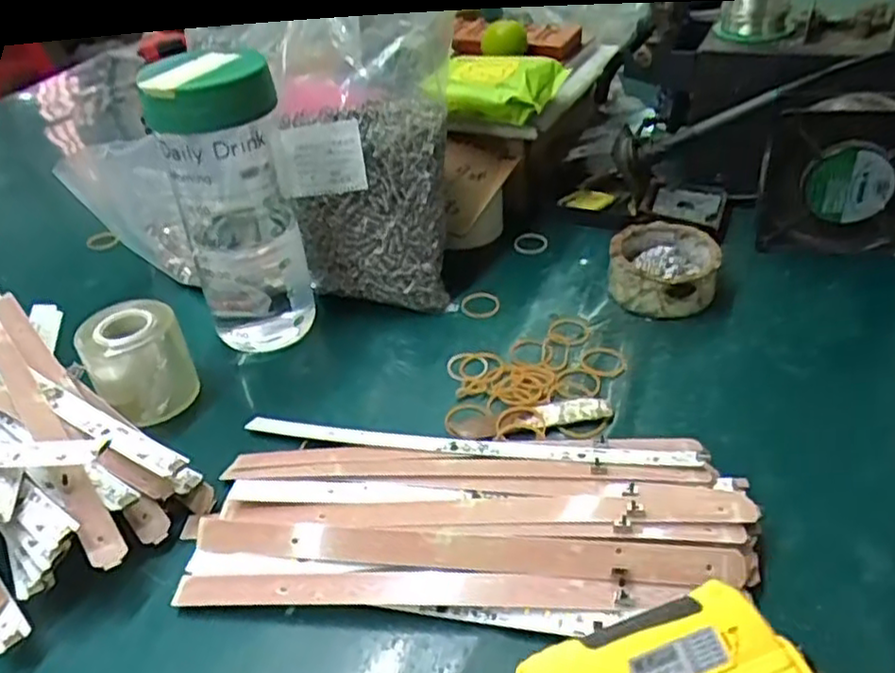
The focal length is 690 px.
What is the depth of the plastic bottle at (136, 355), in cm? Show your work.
Edge pixels: (112, 305), (163, 422)
Actual size ≈ 8.7 cm
Size in pixels = √((163 - 112)² + (422 - 305)²) = 128 px
Distance = focal length × actual size / size in pixels = 690 × 8.7 / 128 = 46.9 cm
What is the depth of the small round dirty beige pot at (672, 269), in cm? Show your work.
Edge pixels: (608, 264), (721, 264)
Actual size ≈ 8.7 cm
Size in pixels = 721 - 608 = 113 px
Distance = focal length × actual size / size in pixels = 690 × 8.7 / 113 = 53.1 cm
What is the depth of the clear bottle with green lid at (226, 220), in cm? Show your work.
Edge pixels: (200, 51), (255, 352)
Actual size ≈ 22.0 cm
Size in pixels = √((255 - 200)² + (352 - 51)²) = 306 px
Distance = focal length × actual size / size in pixels = 690 × 22.0 / 306 = 49.6 cm
